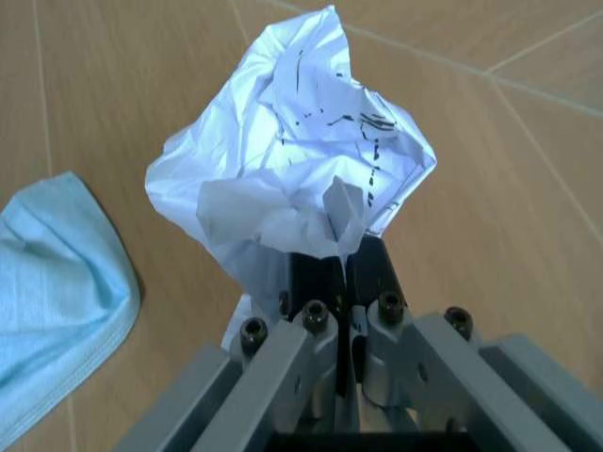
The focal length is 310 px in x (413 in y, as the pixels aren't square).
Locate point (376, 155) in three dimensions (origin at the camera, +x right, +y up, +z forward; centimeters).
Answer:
(3.5, 2.5, 13.8)

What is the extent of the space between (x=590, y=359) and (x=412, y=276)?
0.267 ft

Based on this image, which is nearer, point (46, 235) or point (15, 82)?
point (46, 235)

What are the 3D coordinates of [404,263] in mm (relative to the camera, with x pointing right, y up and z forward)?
(52, -13, 151)

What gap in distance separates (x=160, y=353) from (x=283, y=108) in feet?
0.335

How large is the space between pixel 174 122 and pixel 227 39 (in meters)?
0.057

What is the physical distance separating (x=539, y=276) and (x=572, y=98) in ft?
0.308

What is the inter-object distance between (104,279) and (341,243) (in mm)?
117

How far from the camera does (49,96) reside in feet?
0.623

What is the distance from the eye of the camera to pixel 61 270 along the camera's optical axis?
0.139 metres

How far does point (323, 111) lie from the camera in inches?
5.46

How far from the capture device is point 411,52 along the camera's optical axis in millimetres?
193

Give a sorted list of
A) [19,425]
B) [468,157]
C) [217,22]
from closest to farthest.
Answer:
[19,425] < [468,157] < [217,22]

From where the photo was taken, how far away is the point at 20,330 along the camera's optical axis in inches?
4.85

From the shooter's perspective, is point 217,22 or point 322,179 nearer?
point 322,179

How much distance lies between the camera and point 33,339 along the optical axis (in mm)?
125

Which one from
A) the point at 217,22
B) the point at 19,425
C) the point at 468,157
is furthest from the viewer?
the point at 217,22

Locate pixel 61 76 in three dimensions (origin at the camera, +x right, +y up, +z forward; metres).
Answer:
(-0.153, 0.074, 0.194)

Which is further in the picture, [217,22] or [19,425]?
[217,22]

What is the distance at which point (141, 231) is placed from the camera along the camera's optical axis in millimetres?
160

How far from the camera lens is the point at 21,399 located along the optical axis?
0.130m

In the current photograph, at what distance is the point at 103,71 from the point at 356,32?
166 millimetres

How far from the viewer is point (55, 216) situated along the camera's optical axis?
0.157 metres
